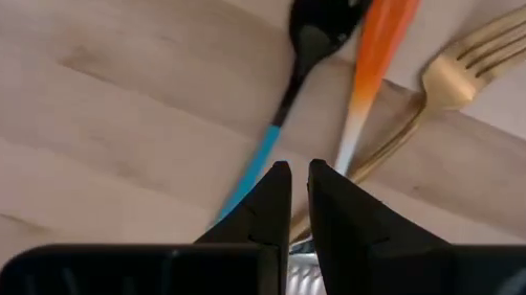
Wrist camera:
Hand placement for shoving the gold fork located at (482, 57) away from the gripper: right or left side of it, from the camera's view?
left
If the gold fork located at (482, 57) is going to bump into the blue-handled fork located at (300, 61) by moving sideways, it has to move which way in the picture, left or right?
left
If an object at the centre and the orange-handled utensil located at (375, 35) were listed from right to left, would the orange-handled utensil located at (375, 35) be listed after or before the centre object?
before
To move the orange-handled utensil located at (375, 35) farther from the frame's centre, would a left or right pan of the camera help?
left
